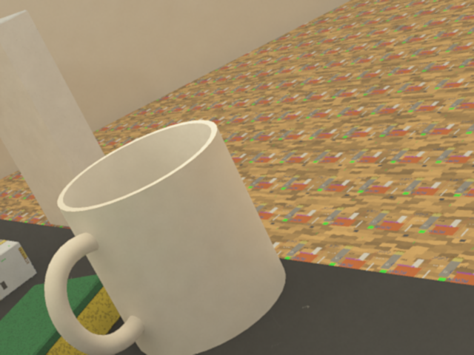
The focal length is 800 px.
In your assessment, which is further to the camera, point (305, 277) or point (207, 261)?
point (305, 277)

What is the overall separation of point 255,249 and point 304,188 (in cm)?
186.9

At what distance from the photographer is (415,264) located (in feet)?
5.461

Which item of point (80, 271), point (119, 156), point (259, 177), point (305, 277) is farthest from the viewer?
point (259, 177)

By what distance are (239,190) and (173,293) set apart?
0.061 meters

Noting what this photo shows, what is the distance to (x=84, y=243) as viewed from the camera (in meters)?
0.373

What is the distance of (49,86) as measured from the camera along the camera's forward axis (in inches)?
97.96

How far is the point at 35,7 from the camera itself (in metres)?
3.756

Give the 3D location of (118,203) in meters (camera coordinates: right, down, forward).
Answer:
(-0.054, 0.012, 0.362)

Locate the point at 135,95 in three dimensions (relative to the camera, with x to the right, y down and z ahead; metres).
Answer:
(-0.508, -0.412, 3.986)

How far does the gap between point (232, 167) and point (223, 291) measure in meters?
0.061

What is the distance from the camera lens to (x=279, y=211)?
2.186 metres

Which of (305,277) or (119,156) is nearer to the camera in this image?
(305,277)

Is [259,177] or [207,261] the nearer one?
[207,261]

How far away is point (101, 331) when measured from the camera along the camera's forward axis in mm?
444

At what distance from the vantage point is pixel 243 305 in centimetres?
39.0

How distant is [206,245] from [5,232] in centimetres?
38.0

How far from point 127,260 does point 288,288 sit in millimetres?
88

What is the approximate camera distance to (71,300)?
17.32 inches

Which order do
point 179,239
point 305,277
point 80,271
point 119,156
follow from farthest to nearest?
1. point 80,271
2. point 119,156
3. point 305,277
4. point 179,239

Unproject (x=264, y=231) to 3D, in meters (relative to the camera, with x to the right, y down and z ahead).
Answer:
(0.014, 0.028, 0.414)

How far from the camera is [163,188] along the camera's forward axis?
363 mm

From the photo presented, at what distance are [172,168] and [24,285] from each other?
18.9 centimetres
